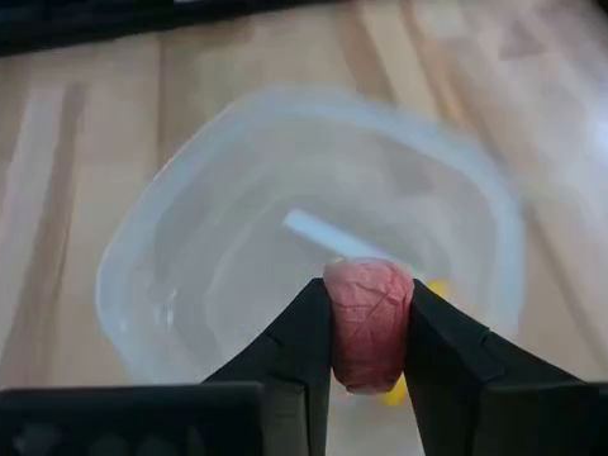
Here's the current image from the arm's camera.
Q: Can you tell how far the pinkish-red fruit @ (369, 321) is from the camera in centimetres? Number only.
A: 8.7
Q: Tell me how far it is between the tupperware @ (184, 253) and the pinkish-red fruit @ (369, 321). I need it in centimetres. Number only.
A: 16.8
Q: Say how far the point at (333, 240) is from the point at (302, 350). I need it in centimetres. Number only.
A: 16.3
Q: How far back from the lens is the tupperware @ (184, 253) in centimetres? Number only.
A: 23.4
